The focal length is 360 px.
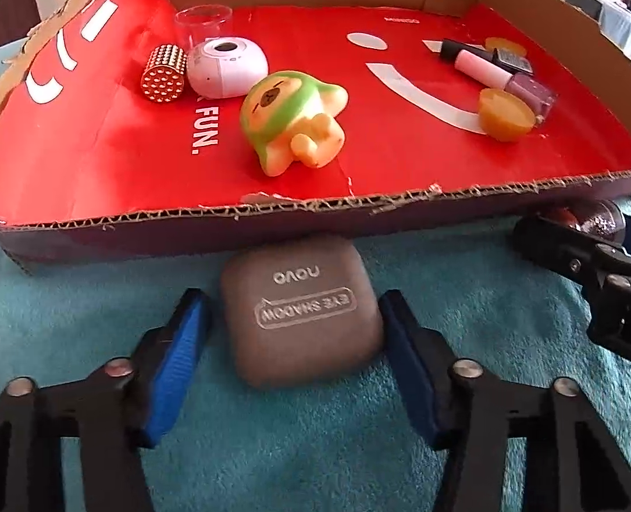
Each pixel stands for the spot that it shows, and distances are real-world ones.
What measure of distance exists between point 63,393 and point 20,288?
0.080 meters

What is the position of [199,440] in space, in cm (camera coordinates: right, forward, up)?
(-3.5, 9.8, -5.9)

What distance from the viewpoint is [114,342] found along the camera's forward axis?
0.111 meters

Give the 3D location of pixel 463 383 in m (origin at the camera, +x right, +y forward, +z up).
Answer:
(0.034, 0.075, -0.030)

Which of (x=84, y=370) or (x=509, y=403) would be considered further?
(x=84, y=370)

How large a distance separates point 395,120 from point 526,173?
8.1 centimetres

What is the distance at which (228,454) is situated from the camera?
0.319 ft

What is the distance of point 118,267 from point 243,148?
0.080 m

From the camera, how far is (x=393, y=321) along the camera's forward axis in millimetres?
105

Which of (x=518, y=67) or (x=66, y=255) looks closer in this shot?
(x=66, y=255)

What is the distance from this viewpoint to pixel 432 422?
6.9cm

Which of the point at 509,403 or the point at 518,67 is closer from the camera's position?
the point at 509,403

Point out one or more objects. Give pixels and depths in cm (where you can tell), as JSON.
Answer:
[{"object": "cardboard box", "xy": [411, 215]}, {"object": "red-lined brown cardboard tray", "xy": [556, 10], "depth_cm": 19.1}, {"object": "grey-brown square eyeshadow case", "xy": [300, 308], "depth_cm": 10.8}]

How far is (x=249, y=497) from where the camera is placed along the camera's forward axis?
0.297ft

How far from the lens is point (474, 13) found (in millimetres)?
284

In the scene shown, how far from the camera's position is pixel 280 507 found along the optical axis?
0.090 metres

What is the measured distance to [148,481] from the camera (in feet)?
0.289

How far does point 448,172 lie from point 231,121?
0.113m
